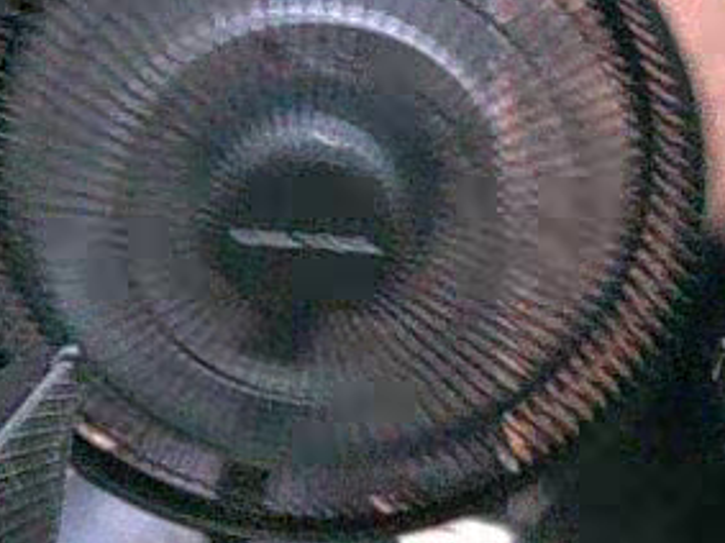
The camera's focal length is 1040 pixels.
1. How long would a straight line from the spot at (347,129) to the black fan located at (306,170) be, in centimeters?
2.5 centimeters
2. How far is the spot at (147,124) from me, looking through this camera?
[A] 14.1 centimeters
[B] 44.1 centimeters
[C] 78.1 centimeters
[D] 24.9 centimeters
B
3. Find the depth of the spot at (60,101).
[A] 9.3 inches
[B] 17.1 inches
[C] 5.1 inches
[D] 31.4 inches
B
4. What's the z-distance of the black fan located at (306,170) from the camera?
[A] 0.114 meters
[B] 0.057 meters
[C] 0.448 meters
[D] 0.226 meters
C
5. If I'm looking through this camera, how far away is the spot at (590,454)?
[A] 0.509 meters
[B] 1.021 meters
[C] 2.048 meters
A
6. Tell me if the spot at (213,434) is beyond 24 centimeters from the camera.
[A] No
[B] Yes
B
